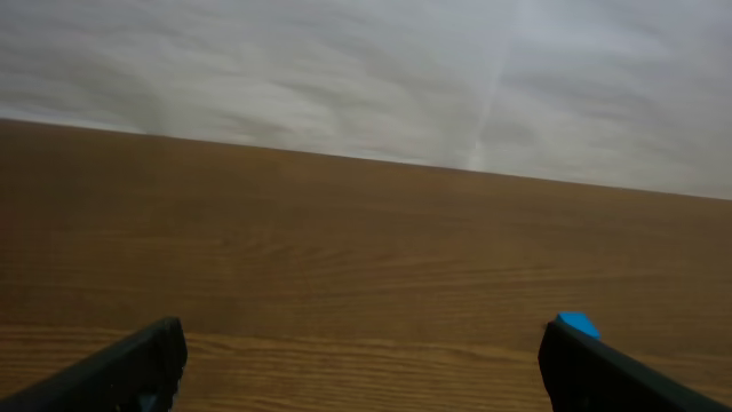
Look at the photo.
Input: How far is the surface at (x=168, y=89) from where the picture was taken (m)? A rough figure will do. Answer in a sentence.
Output: The depth at the surface at (x=168, y=89) is 0.57 m.
Input: Estimate the real-world distance between the surface at (x=383, y=104) and the surface at (x=412, y=30). I need it in m. A rough figure will do. Answer in a sentence.
Output: A straight line from the surface at (x=383, y=104) to the surface at (x=412, y=30) would be 0.12 m long.
Input: distance from camera to the surface at (x=326, y=48) (m)? A rough figure will do. Answer in a sentence.
Output: Relative to the camera, the surface at (x=326, y=48) sits at a depth of 0.55 m.
Input: I'd like the distance from the camera to the surface at (x=39, y=266). I need it in m. A rough figure will do. Answer in a sentence.
Output: The range from the camera to the surface at (x=39, y=266) is 0.33 m.
Input: From the camera, how far is the surface at (x=412, y=30) (m)? A rough figure will do. Answer in a sentence.
Output: In this image, the depth of the surface at (x=412, y=30) is roughly 0.54 m.
Input: Range to the surface at (x=195, y=363) (m)? A rough figure will do. Answer in a sentence.
Output: Seen from the camera, the surface at (x=195, y=363) lies at a depth of 0.27 m.
